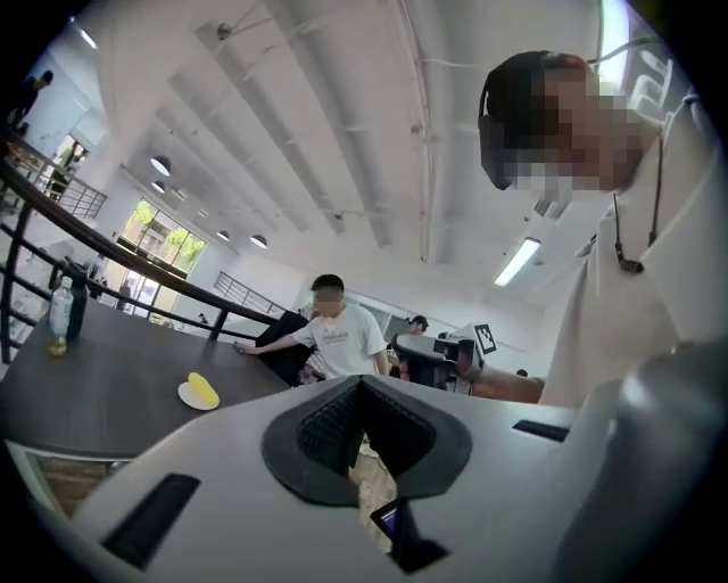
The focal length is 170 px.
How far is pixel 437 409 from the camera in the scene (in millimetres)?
65

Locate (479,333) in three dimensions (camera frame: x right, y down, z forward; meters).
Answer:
(0.210, 0.076, 0.270)

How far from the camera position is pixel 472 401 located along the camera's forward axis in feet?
0.222

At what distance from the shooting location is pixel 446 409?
6.5cm

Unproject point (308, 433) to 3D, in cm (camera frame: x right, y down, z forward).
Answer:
(-2.3, 6.1, 5.9)

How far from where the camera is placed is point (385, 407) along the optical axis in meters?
0.080

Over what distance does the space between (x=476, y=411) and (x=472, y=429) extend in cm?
1.3

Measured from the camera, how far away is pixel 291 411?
6.3 cm

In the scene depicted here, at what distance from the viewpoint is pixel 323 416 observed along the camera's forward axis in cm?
6.9

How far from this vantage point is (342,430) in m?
0.083

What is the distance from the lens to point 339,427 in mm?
80

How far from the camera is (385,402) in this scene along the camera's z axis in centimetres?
8.0

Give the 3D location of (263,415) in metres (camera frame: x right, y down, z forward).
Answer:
(-0.041, 0.052, 0.057)
